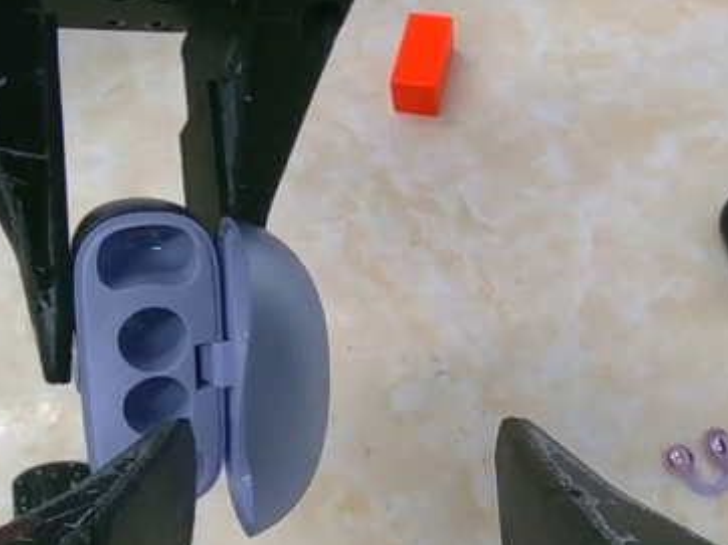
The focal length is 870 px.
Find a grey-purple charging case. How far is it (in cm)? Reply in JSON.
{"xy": [202, 328], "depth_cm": 16.5}
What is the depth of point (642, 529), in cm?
9.5
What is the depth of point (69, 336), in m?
0.172
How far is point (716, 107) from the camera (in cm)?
46.2
